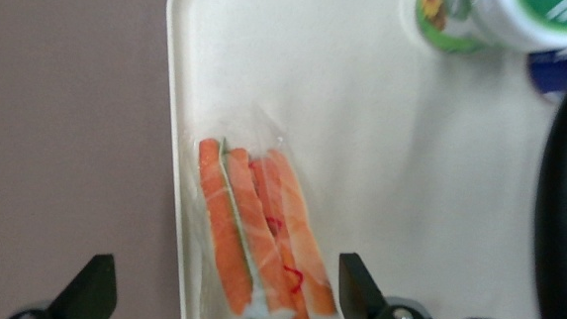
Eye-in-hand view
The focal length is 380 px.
Which way to the green label near (x=535, y=1) from the tool tip, left or right? Reply in plain English.
right
